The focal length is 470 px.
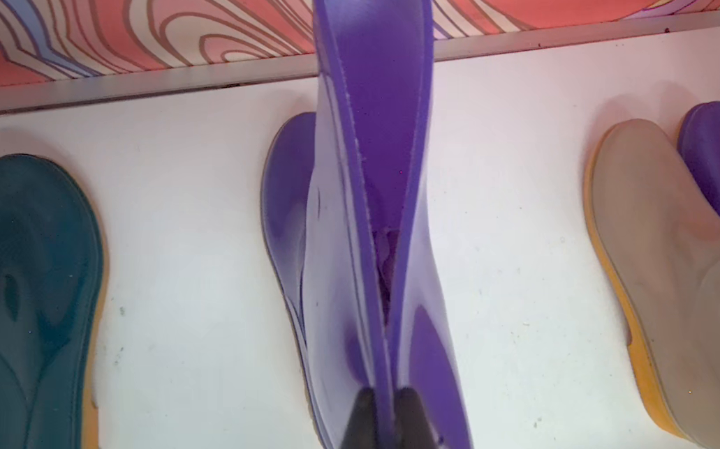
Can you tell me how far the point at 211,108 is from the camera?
1.332 ft

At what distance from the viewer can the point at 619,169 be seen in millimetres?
385

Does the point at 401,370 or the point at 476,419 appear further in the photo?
the point at 476,419

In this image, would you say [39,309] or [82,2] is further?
[82,2]

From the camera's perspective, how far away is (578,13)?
1.519 feet

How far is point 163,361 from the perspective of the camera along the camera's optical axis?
1.189 ft

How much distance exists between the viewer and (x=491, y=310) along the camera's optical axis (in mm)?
388

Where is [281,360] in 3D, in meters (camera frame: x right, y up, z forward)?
(-0.057, -0.091, 0.368)

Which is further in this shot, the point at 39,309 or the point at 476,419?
the point at 476,419

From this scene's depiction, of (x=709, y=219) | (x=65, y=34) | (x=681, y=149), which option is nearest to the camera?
(x=709, y=219)

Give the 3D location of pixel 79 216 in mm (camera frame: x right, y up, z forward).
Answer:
(-202, 8, 352)

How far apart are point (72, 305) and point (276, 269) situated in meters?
0.13

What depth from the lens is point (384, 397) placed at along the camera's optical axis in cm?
9.0

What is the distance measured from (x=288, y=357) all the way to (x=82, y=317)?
142 mm

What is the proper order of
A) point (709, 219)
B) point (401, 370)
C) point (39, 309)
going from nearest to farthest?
point (401, 370), point (39, 309), point (709, 219)

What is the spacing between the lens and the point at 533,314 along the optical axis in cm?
39.0

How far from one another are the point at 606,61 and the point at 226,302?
1.368 ft

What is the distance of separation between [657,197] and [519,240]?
11.2cm

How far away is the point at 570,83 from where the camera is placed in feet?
1.44

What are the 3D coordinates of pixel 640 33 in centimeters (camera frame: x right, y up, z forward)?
(30.2, 19.3, 46.9)

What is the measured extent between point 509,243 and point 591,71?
195mm

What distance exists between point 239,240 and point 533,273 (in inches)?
9.56

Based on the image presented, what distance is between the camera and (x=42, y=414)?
0.969 ft
